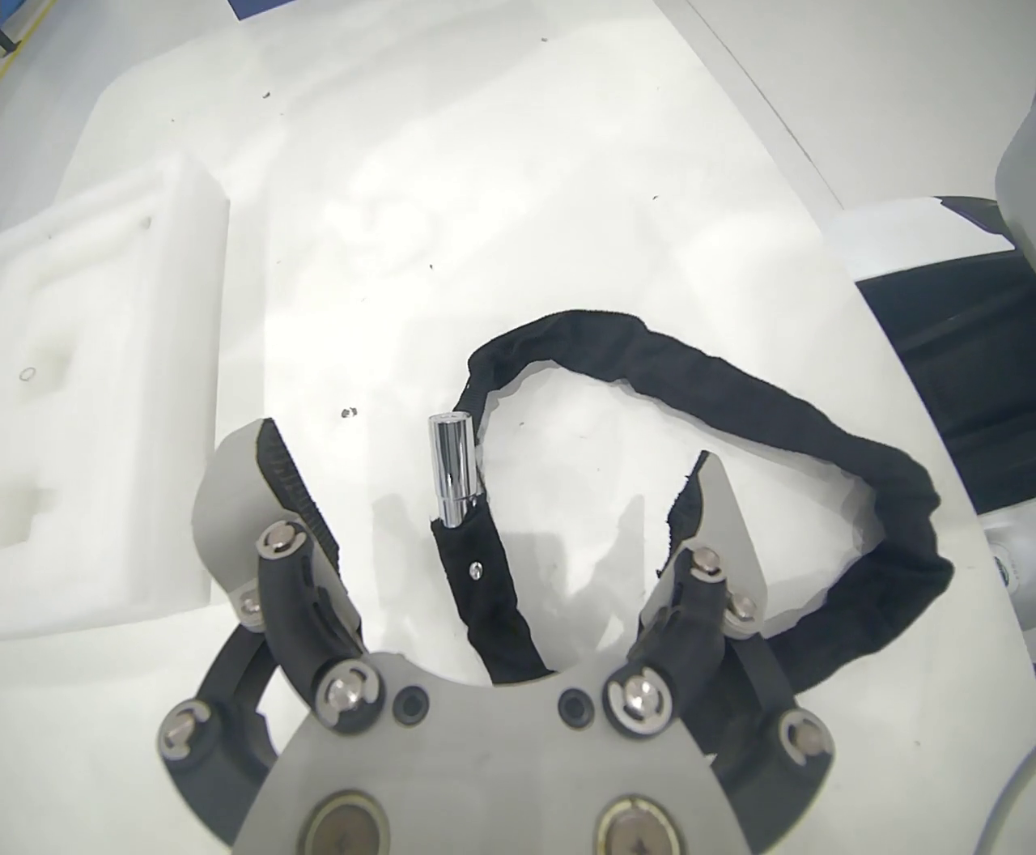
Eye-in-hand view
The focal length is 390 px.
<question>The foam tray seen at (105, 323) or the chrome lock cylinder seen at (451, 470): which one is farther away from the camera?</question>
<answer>The foam tray is further away.</answer>
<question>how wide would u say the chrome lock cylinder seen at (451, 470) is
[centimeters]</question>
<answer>That'd be about 2.0 cm.</answer>
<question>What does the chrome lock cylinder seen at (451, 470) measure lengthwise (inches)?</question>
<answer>Maybe 1.8 in.</answer>
